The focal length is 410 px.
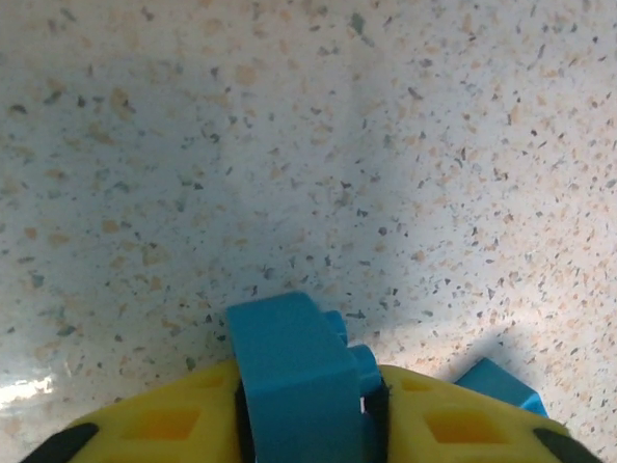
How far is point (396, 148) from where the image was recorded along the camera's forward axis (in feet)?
0.32

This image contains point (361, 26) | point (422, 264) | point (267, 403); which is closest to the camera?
point (267, 403)

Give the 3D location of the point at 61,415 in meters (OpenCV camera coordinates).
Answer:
(-0.052, 0.039, 0.083)

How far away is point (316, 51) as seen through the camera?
0.09 m

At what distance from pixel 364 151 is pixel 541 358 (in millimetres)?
99

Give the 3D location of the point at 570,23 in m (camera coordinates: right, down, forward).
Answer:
(0.070, -0.055, 0.107)

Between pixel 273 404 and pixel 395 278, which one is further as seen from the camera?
pixel 395 278

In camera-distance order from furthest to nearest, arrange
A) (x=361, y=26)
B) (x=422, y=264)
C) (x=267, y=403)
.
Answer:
(x=422, y=264) > (x=361, y=26) > (x=267, y=403)

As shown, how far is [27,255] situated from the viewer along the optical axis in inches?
2.94

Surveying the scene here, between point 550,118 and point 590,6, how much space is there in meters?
0.03

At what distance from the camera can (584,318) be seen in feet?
0.45

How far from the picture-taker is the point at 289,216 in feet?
0.30

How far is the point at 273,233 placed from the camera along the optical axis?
0.09 m

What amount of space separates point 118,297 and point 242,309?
0.083 feet

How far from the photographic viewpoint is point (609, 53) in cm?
11.4

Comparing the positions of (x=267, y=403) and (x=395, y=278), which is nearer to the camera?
(x=267, y=403)

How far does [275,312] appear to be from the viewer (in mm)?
87

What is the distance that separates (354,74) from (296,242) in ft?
0.13

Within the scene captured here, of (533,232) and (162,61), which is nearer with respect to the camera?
(162,61)

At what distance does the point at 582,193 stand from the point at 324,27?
9.5cm

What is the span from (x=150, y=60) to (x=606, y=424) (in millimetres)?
201

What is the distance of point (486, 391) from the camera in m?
0.12

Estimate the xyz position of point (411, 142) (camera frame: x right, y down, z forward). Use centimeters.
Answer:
(2.5, -2.1, 9.8)
